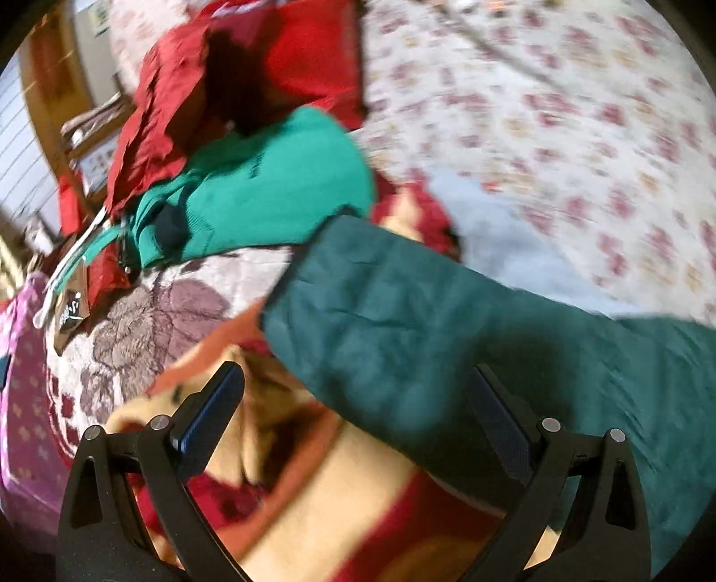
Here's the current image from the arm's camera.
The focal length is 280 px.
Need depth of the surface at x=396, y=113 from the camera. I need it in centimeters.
30.9
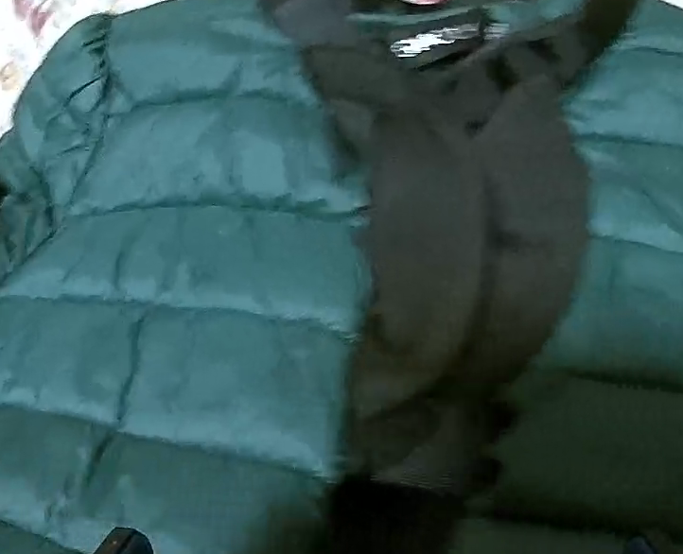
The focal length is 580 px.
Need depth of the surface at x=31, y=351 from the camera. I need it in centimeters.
21.6
